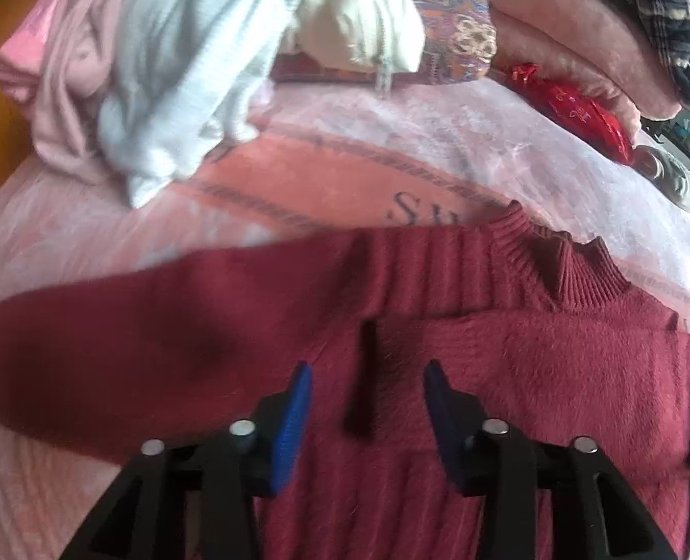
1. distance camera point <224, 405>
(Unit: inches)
6.0
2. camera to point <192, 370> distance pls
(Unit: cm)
16.3
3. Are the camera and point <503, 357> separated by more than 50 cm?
No.
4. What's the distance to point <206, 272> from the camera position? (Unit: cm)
20.6
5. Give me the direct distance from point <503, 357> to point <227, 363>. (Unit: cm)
17.2
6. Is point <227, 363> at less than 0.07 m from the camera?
No.
